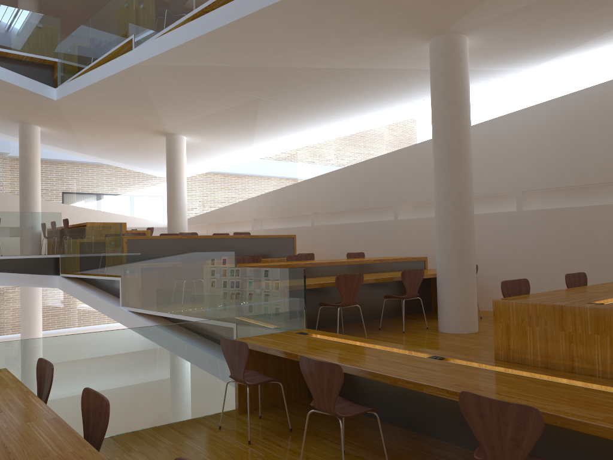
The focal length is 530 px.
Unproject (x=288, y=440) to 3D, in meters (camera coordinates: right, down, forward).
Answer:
(-0.12, 1.47, 3.71)

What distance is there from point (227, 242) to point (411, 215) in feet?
10.2

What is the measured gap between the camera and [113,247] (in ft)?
26.0

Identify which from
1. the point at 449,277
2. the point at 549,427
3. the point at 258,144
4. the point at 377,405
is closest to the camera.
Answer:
the point at 549,427

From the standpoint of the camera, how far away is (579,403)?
242cm

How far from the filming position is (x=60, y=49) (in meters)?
9.63

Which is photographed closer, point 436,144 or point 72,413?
point 72,413

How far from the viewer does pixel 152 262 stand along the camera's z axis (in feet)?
23.0

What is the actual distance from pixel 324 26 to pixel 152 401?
4081 millimetres

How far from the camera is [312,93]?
27.0 ft

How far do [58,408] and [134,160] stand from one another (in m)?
11.6

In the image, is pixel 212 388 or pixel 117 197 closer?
pixel 212 388

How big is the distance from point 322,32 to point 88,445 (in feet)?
16.3

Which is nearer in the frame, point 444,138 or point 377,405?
point 377,405

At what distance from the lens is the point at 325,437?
3749 mm

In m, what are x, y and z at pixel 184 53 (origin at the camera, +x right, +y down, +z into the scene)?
(-1.54, -2.24, 6.72)

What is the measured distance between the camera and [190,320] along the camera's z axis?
249 inches

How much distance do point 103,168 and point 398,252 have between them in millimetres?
9577

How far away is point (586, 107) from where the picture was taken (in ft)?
21.2

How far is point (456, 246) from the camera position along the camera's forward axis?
5.73m

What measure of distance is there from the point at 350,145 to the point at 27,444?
8.39 metres

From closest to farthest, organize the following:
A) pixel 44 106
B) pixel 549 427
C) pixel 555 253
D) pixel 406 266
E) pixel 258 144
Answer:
pixel 549 427
pixel 555 253
pixel 406 266
pixel 44 106
pixel 258 144

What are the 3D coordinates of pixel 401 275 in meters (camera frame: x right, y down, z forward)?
(1.05, 0.50, 5.84)
